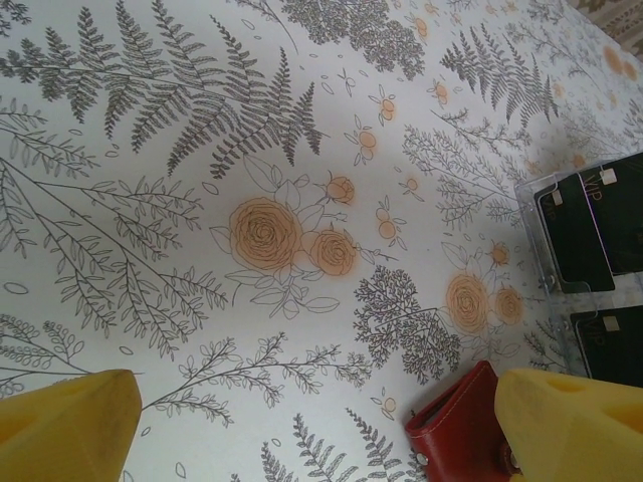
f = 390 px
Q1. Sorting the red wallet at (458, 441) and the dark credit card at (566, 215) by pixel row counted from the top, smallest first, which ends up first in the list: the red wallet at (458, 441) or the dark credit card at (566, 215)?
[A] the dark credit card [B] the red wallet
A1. A

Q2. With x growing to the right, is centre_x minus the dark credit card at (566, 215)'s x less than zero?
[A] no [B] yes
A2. B

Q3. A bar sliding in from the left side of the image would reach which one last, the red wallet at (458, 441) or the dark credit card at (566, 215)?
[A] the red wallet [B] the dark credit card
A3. B

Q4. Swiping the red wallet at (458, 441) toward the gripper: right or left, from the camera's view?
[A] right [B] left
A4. B

